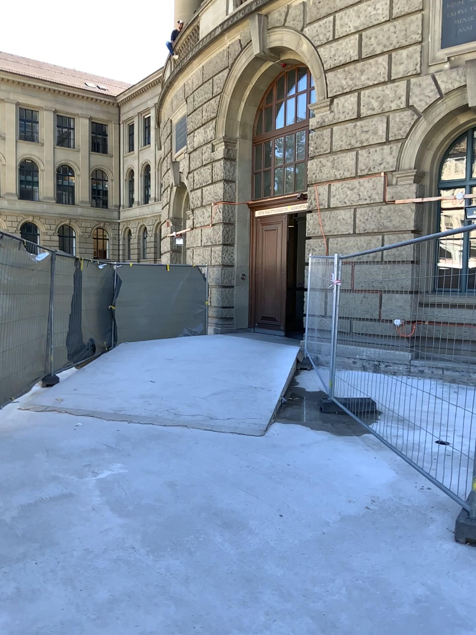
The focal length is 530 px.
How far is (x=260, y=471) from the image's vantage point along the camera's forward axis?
4250mm

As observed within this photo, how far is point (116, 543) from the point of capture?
9.80ft

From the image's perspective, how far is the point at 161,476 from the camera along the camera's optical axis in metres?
4.07

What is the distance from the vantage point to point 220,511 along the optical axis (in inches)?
136

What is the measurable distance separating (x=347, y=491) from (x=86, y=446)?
2.32 meters

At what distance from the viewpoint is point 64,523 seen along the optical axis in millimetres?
3219

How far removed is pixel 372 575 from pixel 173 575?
103cm

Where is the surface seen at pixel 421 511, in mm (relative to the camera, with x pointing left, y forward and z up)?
(-1241, 3592, -1328)

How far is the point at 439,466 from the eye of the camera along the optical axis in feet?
12.6

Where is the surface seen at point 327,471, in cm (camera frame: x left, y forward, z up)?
(-72, 429, -126)

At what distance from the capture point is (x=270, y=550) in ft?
9.69

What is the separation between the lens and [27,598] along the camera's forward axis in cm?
247

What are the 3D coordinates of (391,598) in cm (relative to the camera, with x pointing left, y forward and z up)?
(-74, 257, -137)

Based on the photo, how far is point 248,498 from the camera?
3684 mm
